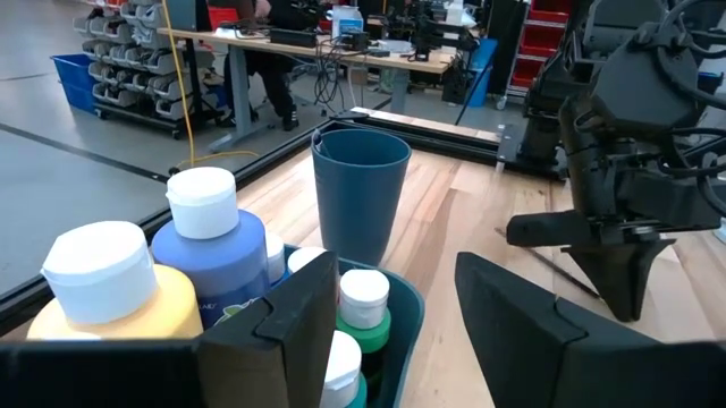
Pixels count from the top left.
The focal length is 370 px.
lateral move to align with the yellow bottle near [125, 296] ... 85 millimeters to the left
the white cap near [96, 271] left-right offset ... 87 millimeters to the left
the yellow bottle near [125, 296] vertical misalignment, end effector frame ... 10 millimeters down
